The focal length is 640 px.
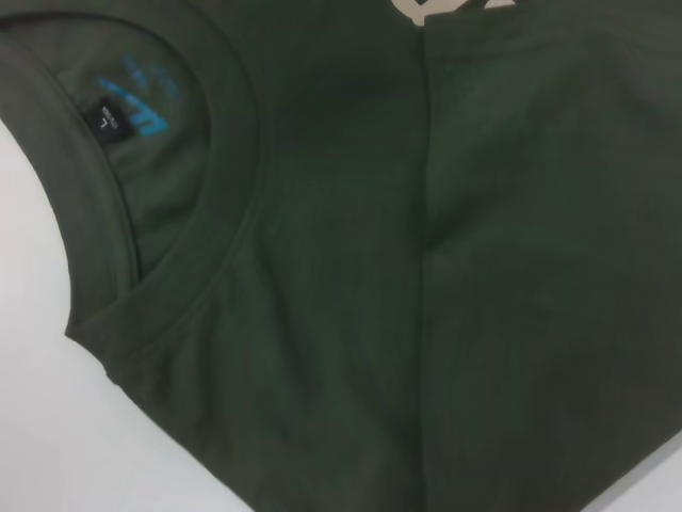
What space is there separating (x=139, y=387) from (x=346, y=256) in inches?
3.92

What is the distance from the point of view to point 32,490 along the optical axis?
267 mm

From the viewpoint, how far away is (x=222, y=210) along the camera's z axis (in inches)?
10.88

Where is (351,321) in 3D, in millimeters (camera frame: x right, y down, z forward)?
(2, 26, 267)

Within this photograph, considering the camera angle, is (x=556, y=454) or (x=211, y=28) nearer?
(x=556, y=454)

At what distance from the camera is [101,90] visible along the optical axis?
0.295m

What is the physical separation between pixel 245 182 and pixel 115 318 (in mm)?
78

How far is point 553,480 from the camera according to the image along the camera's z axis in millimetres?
251

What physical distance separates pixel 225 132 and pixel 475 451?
0.170 m

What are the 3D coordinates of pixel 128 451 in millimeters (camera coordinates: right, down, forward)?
(-91, 80, 269)

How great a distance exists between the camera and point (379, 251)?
0.888 feet

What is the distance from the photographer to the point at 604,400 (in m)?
0.255

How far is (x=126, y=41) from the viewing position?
0.984ft

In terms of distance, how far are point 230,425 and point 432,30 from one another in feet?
0.625

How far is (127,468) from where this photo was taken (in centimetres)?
26.8

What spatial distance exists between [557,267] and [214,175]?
15.0 centimetres

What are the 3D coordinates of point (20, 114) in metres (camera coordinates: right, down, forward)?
(-0.149, -0.066, 0.296)

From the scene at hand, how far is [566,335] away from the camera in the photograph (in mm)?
260

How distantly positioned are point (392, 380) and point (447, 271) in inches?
1.96
